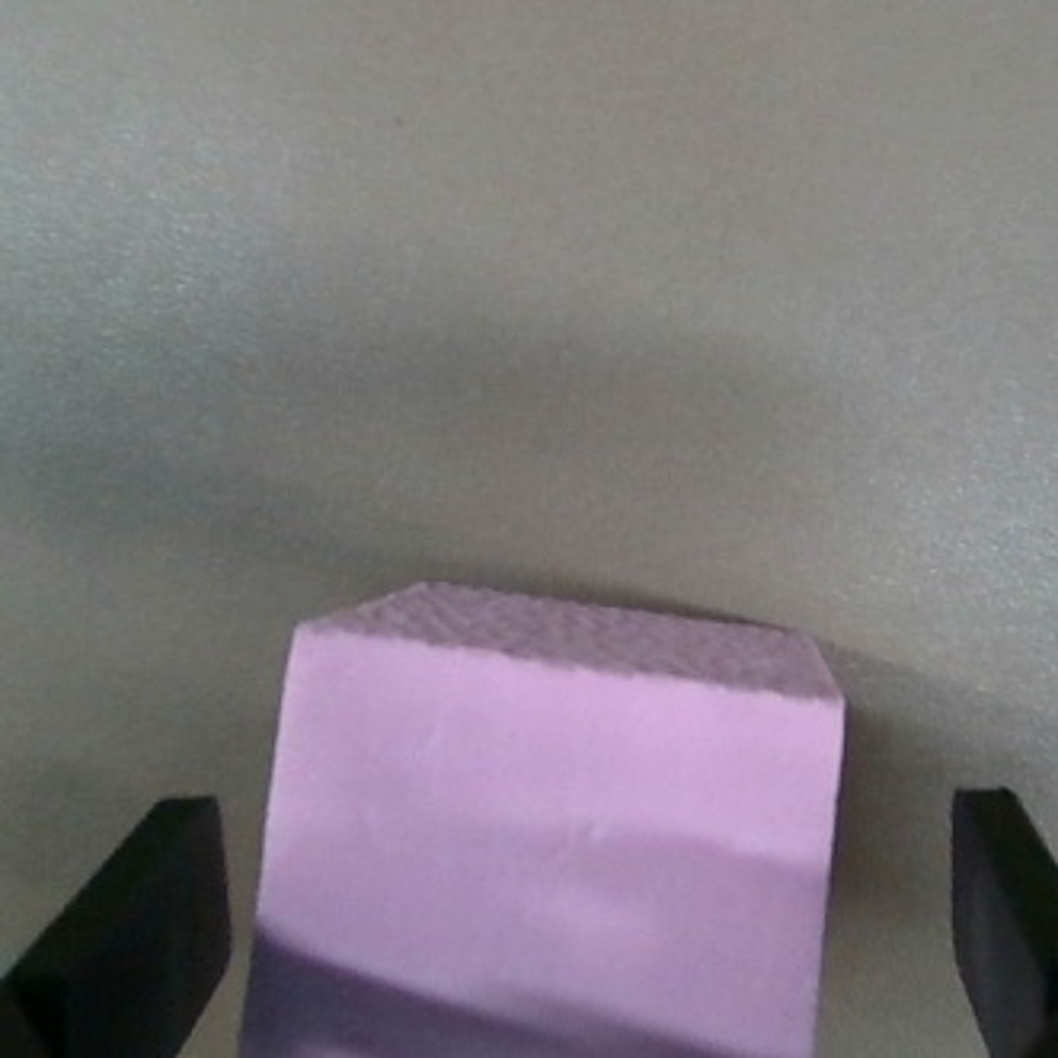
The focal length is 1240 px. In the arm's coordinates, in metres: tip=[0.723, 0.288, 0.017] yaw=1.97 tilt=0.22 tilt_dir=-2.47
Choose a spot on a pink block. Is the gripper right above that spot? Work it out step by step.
Pink block: pixel (554, 813)
Where the gripper would land: (590, 807)
Offset right in the image ≈ 0.001 m
Offset up in the image ≈ 0.009 m
Image right, in the arm's axes = (cos(yaw), sin(yaw)) = (cos(1.97), sin(1.97)) = (-0.389, 0.921)
Image up, in the arm's axes = (-sin(yaw), cos(yaw)) = (-0.921, -0.389)
Move = offset right · image right + offset up · image up = 0.001 · (-0.389, 0.921) + 0.009 · (-0.921, -0.389) = (-0.009, -0.003) m
Target = tip + move = (0.723, 0.288) + (-0.009, -0.003) = (0.714, 0.285) m
Distance to move = √((-0.009)² + (-0.003)²) = 0.009 m
Lined up (within 0.02 m)? 0.009 < 0.02, so yes
